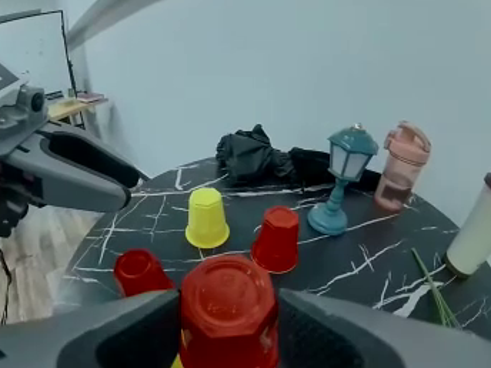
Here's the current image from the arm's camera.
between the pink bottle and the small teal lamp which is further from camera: the pink bottle
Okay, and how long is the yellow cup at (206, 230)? 9.7cm
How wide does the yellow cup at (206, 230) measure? 5.5cm
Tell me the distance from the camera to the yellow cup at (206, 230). 32.7cm
